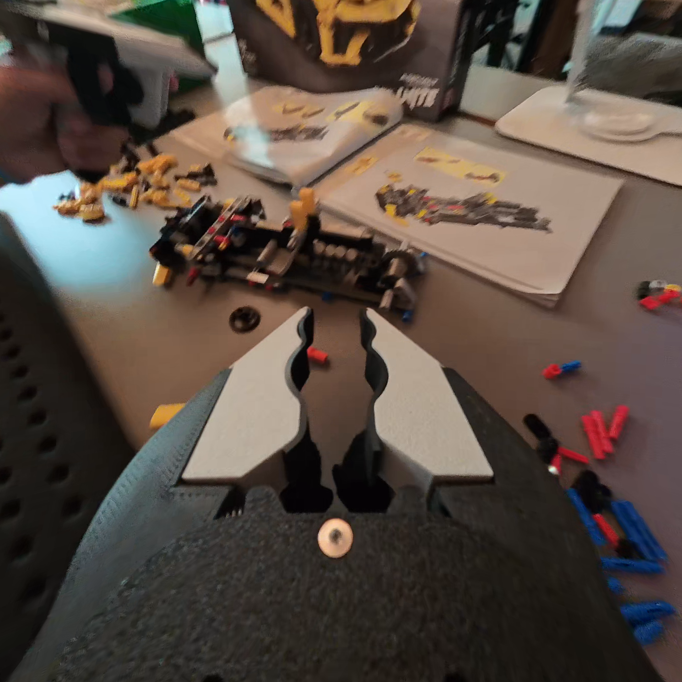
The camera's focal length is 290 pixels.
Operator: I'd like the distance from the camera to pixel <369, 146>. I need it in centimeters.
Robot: Approximately 34.5cm
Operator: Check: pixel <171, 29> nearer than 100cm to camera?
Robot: Yes
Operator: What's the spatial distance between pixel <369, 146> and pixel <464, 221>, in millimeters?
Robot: Approximately 166mm
